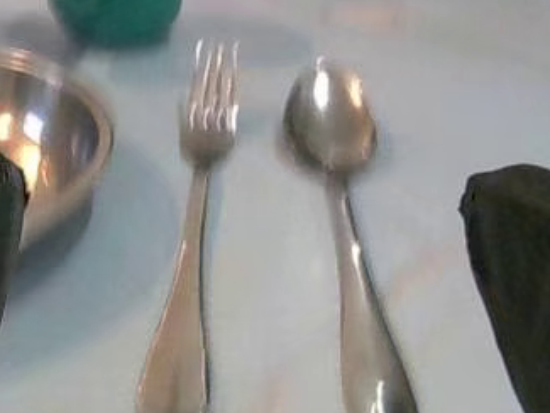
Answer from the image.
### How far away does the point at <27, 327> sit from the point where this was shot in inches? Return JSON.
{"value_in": 7.9}

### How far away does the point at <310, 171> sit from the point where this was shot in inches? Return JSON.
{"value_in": 11.5}

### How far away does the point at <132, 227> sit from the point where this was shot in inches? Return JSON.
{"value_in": 9.6}

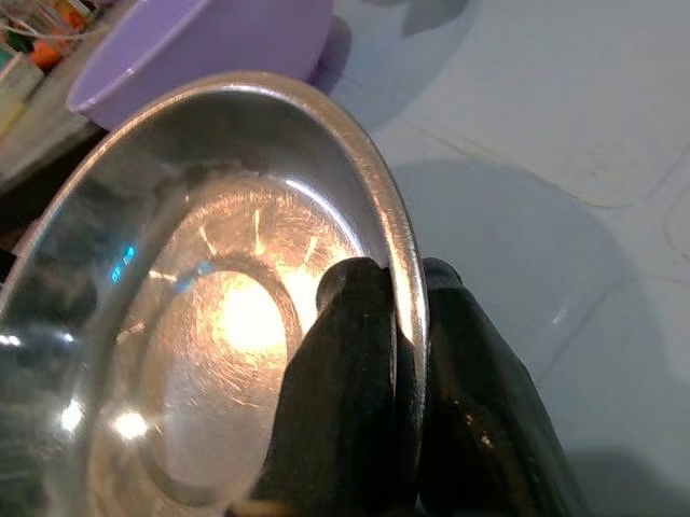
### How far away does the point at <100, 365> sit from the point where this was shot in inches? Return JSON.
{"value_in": 6.3}

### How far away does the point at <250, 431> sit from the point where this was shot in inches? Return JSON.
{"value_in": 4.8}

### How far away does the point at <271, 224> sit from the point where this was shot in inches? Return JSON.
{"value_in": 5.5}

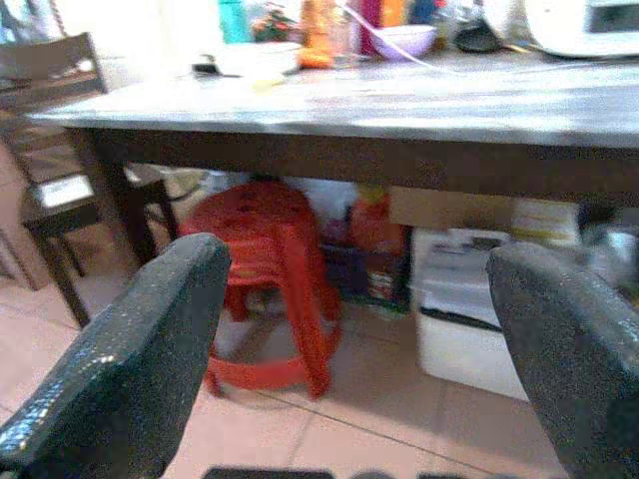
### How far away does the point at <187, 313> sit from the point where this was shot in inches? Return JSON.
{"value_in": 2.9}

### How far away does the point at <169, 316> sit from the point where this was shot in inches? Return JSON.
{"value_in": 2.6}

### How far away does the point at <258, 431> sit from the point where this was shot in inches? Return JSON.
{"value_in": 36.7}

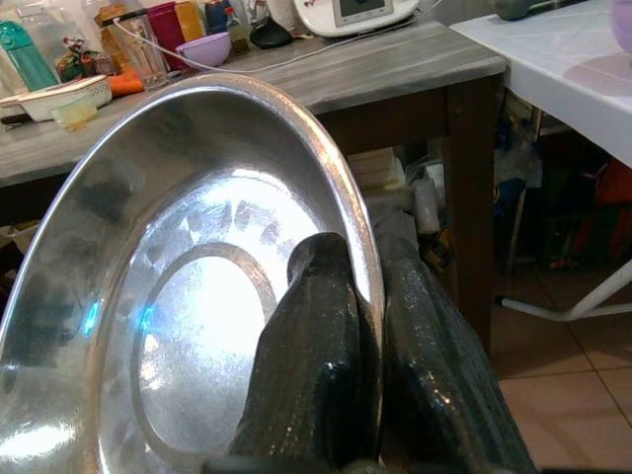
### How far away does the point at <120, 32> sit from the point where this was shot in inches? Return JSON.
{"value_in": 32.1}

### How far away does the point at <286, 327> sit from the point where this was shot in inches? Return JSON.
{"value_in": 2.5}

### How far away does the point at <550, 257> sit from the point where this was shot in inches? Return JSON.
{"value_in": 40.5}

